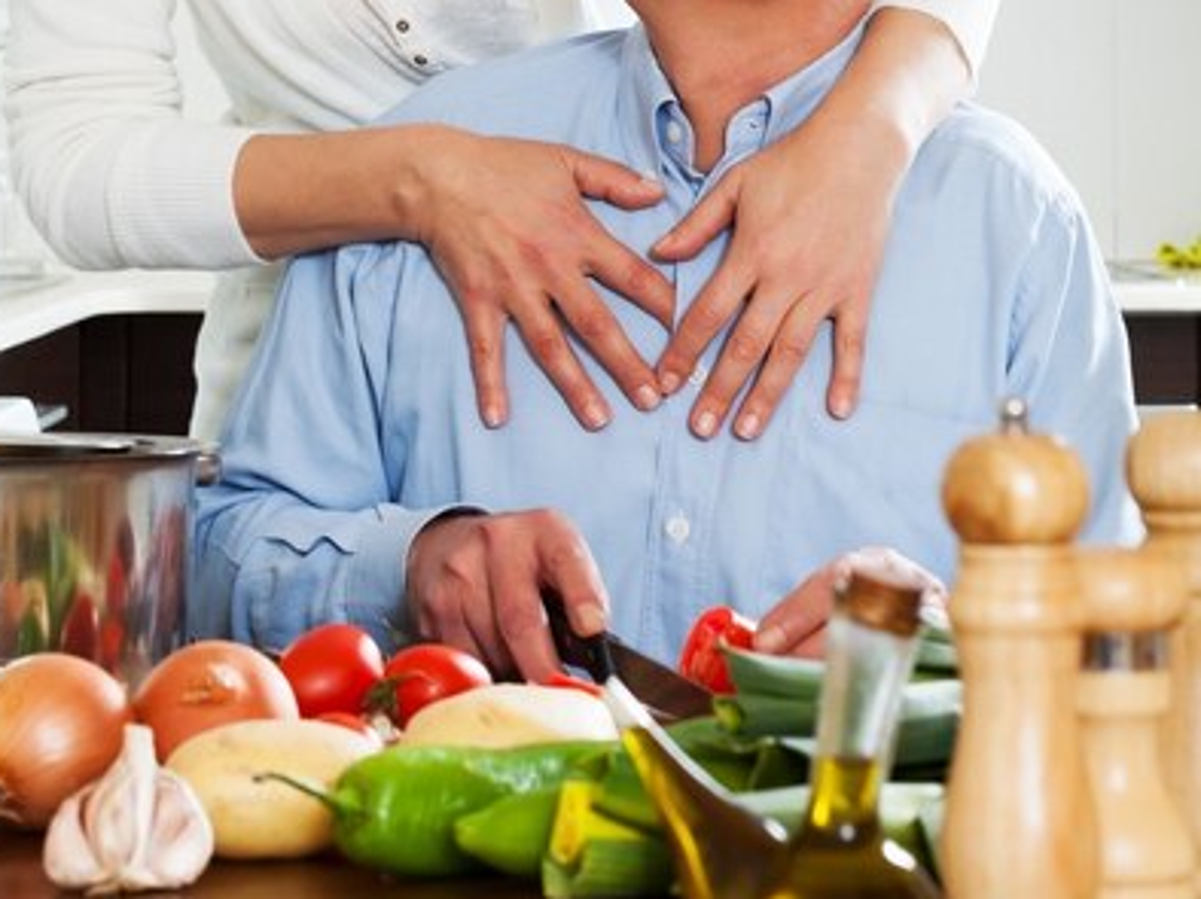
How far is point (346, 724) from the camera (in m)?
1.078
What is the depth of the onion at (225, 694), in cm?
106.2
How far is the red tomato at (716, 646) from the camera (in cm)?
120.1
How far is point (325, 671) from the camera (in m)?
1.158
